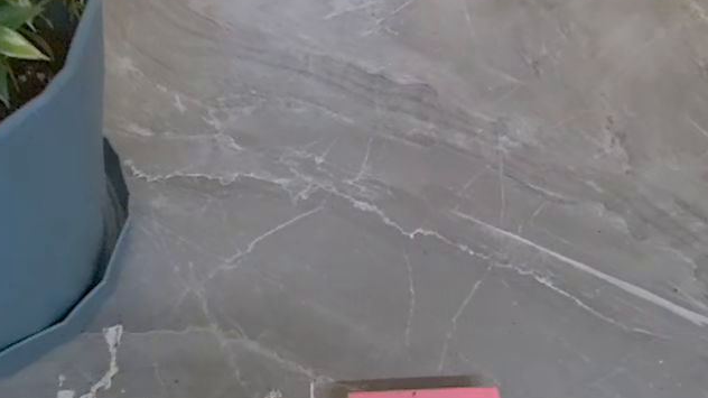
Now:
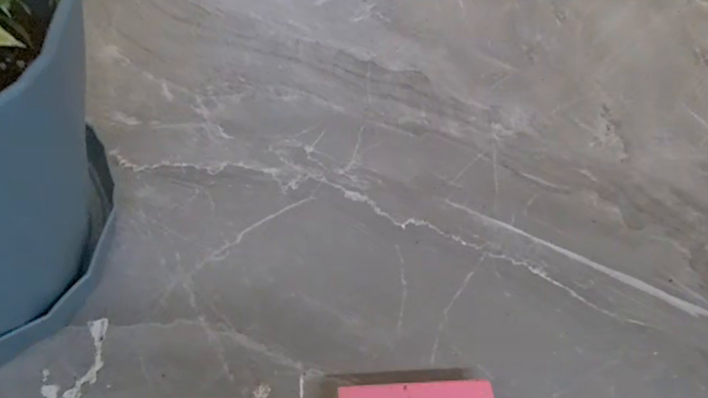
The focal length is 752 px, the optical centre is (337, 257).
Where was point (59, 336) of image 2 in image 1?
[75, 342]
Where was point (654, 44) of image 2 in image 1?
[658, 57]
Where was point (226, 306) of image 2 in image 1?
[238, 314]
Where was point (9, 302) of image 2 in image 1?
[28, 308]
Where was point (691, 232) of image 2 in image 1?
[696, 243]
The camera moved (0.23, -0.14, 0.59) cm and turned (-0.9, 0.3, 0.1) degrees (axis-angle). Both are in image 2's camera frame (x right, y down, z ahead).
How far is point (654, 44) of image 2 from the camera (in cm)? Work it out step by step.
In image 1: (658, 57)
Lens distortion: small, but non-square pixels can throw off triangulation
Depth by eye ≈ 43.6 cm
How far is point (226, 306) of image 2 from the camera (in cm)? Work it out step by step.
In image 1: (238, 314)
Lens distortion: small
With the camera's turn undone = (238, 314) rotated by (0.9, -0.3, -0.1) degrees = (234, 302)
Shift in x = 234 - 226 = 8 px, too small to triangulate
Depth by eye ≈ 31.0 cm
